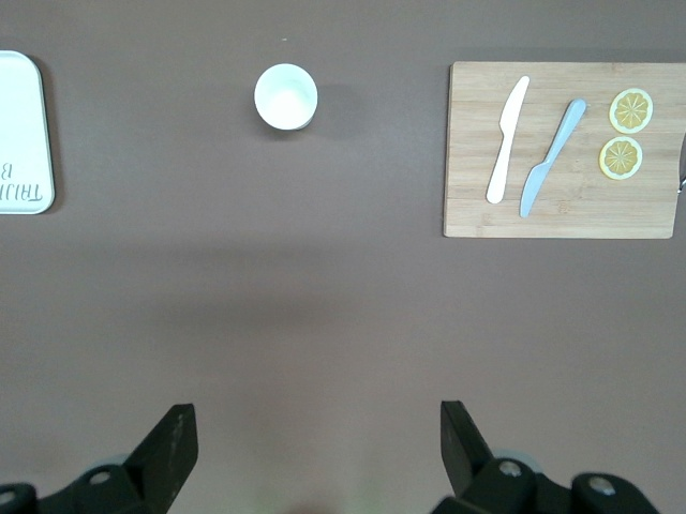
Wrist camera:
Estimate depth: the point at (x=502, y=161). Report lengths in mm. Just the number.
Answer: 576
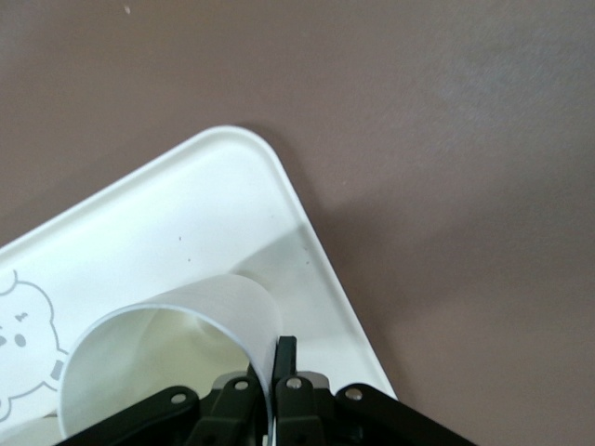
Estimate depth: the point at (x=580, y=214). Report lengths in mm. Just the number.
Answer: 189
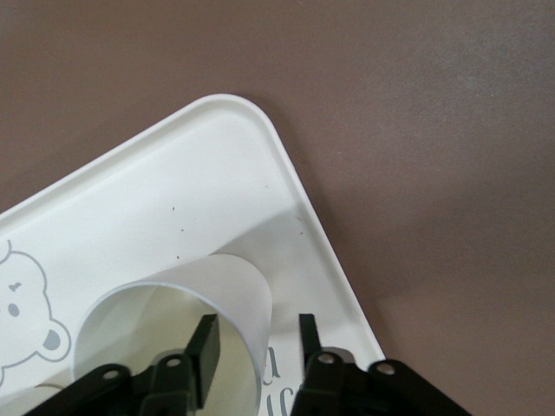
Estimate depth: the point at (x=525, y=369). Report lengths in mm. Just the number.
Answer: 188
